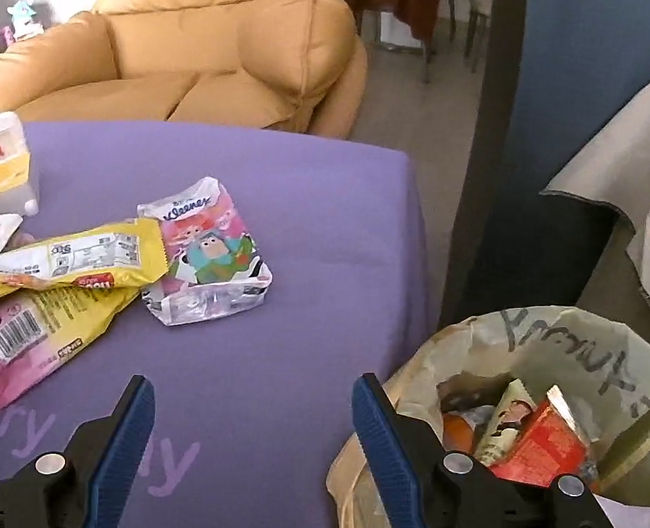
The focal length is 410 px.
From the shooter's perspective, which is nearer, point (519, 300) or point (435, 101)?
point (519, 300)

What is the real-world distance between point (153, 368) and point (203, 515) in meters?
0.077

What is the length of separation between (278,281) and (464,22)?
3593mm

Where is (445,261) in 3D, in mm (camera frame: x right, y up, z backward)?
(332, 8, -1094)

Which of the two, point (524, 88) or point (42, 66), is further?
point (42, 66)

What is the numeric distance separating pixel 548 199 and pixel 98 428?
496 mm

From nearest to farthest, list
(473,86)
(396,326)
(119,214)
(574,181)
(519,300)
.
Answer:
(396,326) < (119,214) < (574,181) < (519,300) < (473,86)

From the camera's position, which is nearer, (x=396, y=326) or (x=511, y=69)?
(x=396, y=326)

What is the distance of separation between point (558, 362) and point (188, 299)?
224mm

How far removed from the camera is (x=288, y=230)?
0.854 feet

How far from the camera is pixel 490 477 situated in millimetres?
72

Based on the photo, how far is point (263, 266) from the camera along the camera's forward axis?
214 mm

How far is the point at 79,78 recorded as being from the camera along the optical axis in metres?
0.669

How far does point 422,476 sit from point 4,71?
818mm

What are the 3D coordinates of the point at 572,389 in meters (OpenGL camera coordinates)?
(0.164, -0.077, -0.223)

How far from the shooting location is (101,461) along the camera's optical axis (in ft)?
0.219

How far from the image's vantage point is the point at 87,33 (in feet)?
2.210

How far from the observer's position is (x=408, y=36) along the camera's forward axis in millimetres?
2418

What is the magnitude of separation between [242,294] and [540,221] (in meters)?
0.409

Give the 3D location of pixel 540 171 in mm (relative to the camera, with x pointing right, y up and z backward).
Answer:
(254, 107, -422)

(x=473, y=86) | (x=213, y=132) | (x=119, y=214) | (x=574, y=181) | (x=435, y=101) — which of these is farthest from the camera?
(x=473, y=86)

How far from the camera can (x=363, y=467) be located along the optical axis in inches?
5.58

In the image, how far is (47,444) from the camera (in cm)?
14.2
